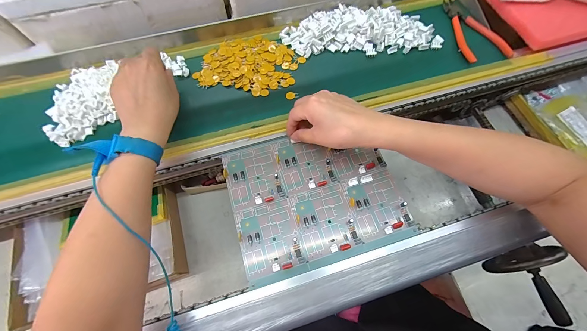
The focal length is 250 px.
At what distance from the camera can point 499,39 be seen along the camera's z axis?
40.1cm

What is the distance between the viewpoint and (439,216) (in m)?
0.426

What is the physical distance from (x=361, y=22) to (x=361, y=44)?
3.3 centimetres

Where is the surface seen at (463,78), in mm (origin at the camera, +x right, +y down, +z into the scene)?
(269, -138, 394)

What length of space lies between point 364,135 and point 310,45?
215 mm

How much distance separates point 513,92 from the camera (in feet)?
1.486

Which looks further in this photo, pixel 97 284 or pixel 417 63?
pixel 417 63

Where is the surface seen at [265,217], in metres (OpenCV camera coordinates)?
(-0.036, 0.066, 0.319)

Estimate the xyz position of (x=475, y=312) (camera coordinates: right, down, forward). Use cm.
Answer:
(35.0, 28.3, 47.8)

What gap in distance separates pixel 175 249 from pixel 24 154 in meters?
0.250

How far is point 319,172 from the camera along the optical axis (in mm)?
344

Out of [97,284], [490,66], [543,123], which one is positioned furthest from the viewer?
[543,123]

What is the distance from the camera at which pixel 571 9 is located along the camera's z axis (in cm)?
40.3

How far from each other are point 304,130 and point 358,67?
179 millimetres

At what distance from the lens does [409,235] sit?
1.029 ft

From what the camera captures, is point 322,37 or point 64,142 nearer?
point 64,142

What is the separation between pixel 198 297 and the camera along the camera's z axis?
0.372 metres

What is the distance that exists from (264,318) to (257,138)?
8.78 inches

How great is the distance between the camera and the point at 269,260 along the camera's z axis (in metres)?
0.299

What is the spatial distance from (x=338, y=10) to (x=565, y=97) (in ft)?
1.550

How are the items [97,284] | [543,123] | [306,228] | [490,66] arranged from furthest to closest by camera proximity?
[543,123], [490,66], [306,228], [97,284]

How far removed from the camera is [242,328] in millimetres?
261

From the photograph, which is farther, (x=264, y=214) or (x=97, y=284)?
(x=264, y=214)
